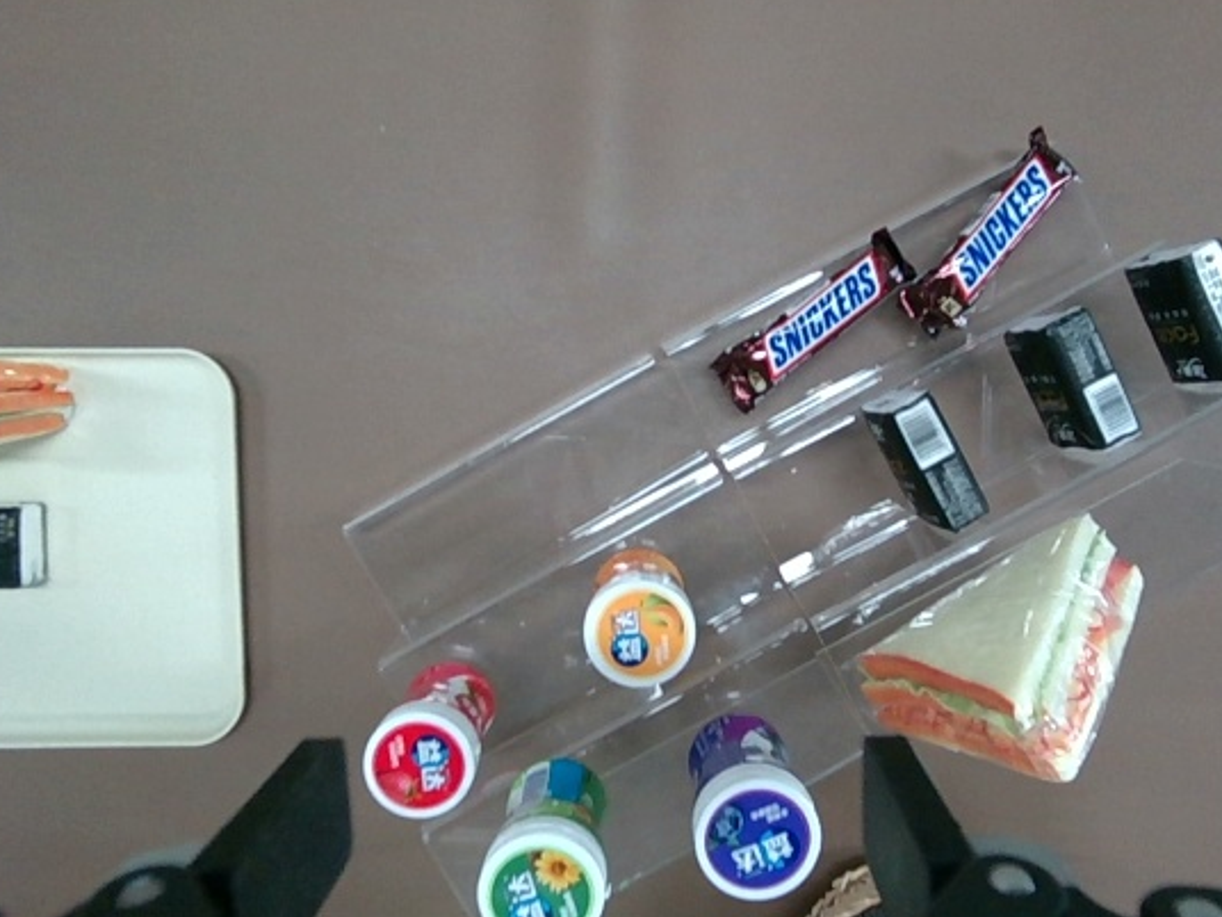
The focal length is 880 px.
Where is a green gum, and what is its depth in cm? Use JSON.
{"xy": [548, 883], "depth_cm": 37.5}
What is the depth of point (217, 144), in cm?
57.0
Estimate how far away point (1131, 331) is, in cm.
56.1
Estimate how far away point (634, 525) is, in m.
0.592
